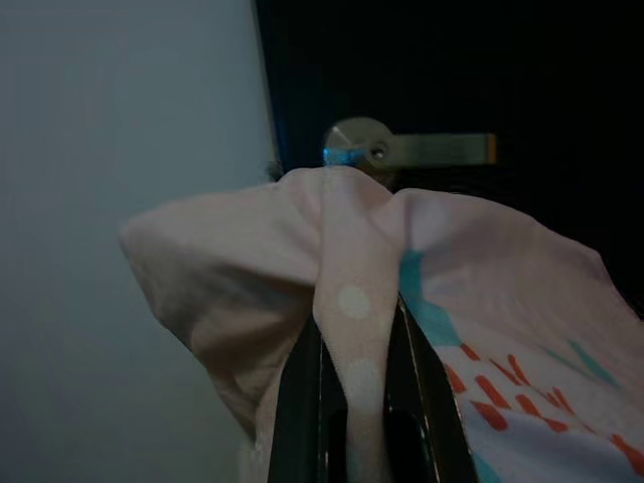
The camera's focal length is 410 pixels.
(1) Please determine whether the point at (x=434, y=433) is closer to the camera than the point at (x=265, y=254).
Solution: Yes
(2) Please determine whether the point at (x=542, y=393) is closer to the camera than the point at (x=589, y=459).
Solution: No
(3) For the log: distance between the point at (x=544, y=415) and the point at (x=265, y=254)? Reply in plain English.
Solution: approx 8.3 centimeters
